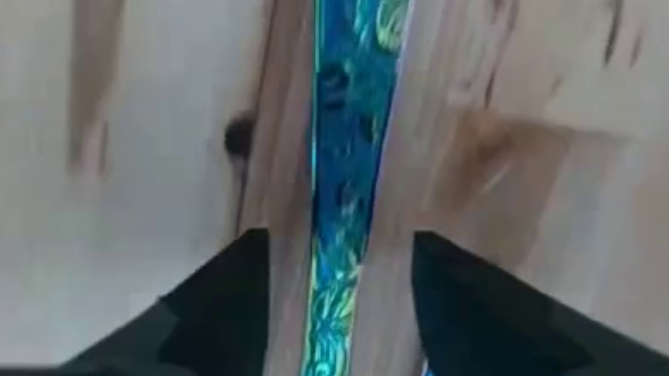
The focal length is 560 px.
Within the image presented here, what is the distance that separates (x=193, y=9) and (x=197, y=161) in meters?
0.028

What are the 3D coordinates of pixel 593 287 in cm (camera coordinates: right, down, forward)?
(5.5, 2.1, 12.5)

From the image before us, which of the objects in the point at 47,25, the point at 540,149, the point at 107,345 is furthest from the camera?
the point at 540,149

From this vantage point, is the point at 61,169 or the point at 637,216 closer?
the point at 61,169

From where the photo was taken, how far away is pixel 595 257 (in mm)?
123

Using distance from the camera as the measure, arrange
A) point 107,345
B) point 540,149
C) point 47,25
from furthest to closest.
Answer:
point 540,149, point 47,25, point 107,345

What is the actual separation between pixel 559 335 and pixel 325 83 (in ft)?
0.185

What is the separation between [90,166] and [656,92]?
4.35 inches

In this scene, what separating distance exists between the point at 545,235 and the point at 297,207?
5.2 centimetres

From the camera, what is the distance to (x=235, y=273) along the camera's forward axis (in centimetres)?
8.4

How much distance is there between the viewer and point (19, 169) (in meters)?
0.100

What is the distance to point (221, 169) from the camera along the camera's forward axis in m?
0.106

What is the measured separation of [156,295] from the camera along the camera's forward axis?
0.112 metres

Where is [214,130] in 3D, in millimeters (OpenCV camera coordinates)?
(-23, -11, 103)

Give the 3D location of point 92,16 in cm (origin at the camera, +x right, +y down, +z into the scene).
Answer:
(-4.3, -3.0, 9.4)

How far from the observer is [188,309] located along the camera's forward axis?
7.1 centimetres

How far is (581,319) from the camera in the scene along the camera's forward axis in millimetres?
74

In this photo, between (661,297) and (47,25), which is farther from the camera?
(661,297)

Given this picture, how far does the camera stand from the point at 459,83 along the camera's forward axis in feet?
0.352

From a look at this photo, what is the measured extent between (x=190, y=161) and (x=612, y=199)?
86 mm

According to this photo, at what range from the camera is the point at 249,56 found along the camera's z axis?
0.100 m
